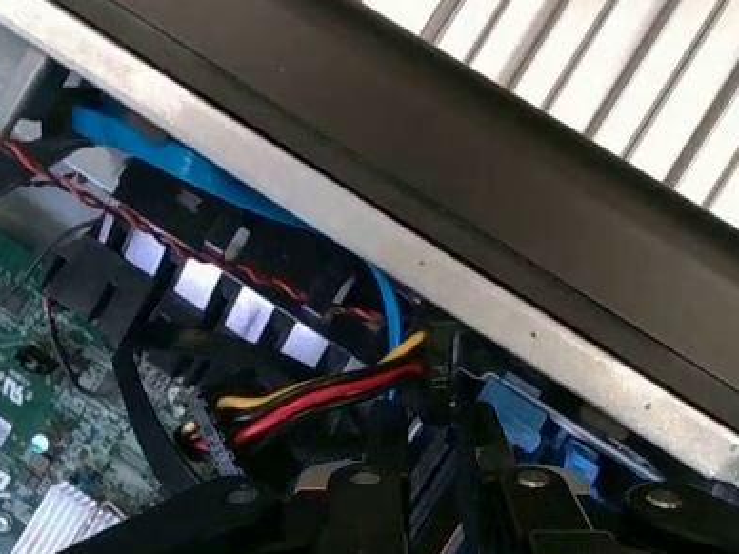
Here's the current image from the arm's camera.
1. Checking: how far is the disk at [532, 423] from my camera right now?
17.8 cm
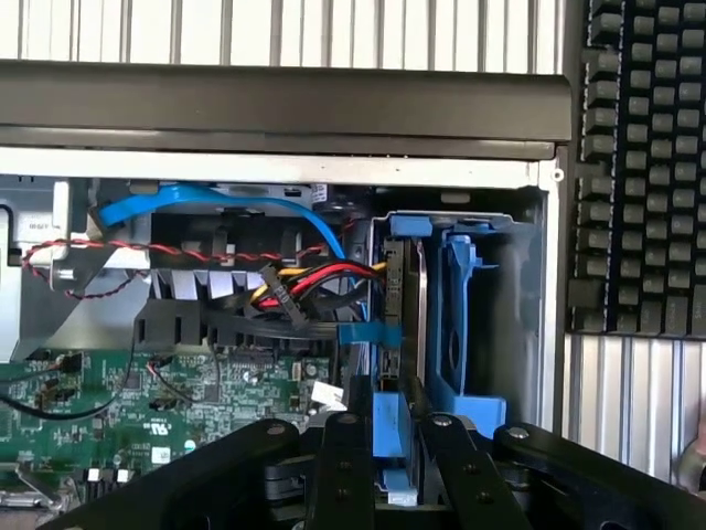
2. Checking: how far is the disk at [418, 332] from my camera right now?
18.6 cm
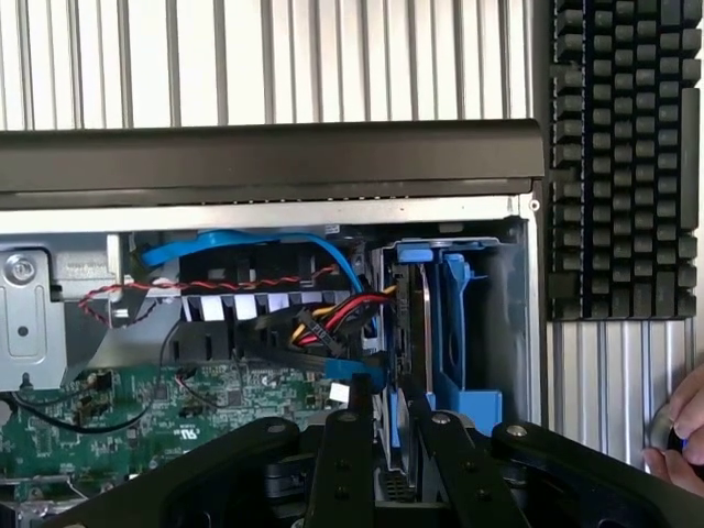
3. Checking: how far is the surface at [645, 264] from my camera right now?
34.6 cm
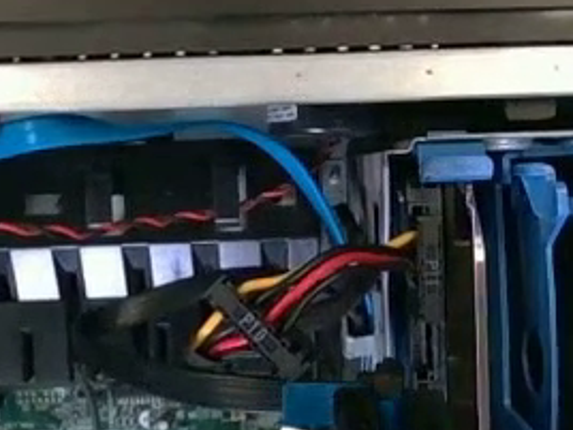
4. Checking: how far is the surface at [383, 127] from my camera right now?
21.3 cm
